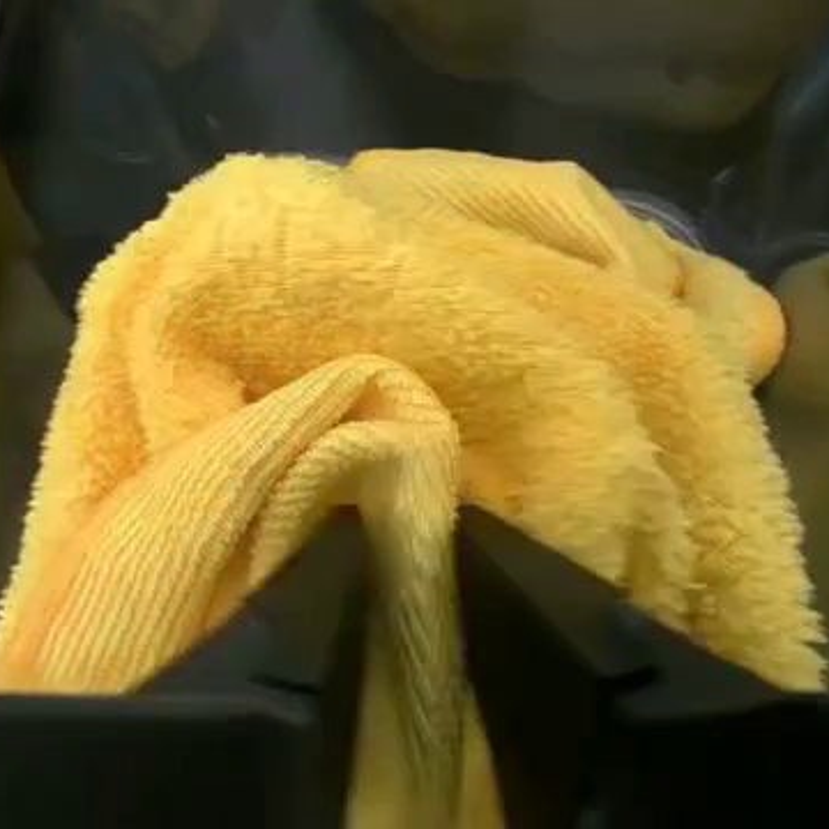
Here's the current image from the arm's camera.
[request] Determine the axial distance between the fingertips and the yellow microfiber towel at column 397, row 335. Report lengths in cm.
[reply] 1.0
